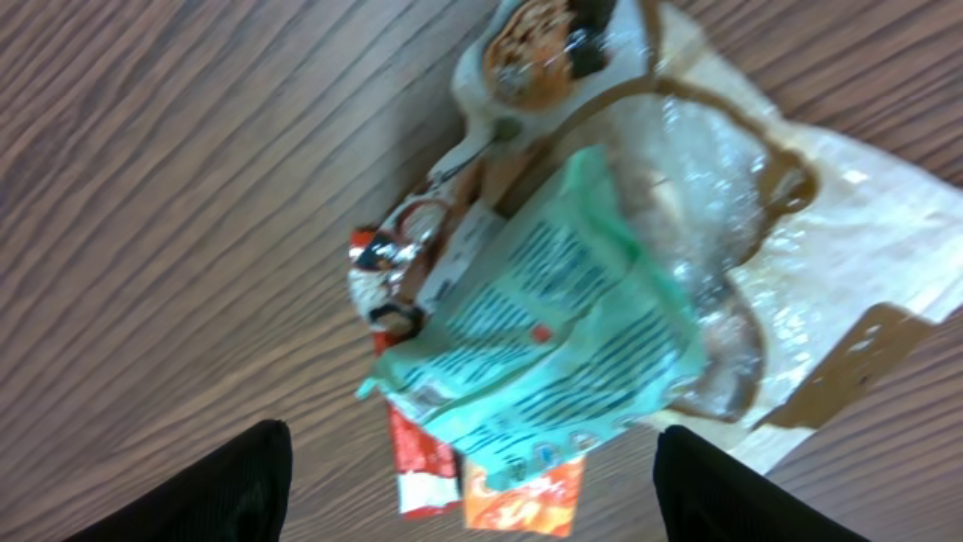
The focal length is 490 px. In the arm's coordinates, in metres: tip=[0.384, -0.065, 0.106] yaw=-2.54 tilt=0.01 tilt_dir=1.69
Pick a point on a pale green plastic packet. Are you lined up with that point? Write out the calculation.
Pale green plastic packet: pixel (557, 351)
Going straight down, the gripper lands at: (479, 286)
Offset right in the image ~ 0.024 m
Offset up in the image ~ -0.014 m
Image right, in the arm's axes = (cos(yaw), sin(yaw)) = (cos(-2.54), sin(-2.54)) = (-0.824, -0.566)
Image up, in the arm's axes = (-sin(yaw), cos(yaw)) = (0.566, -0.824)
Move = offset right * image right + offset up * image up = 0.024 * (-0.824, -0.566) + (-0.014) * (0.566, -0.824) = (-0.028, -0.002) m
Goal = tip + move = (0.384, -0.065) + (-0.028, -0.002) = (0.356, -0.067) m
Distance to move = sqrt((-0.028)**2 + (-0.002)**2) = 0.028 m
Lined up (within 0.02 m)? 0.028 >= 0.02, so no
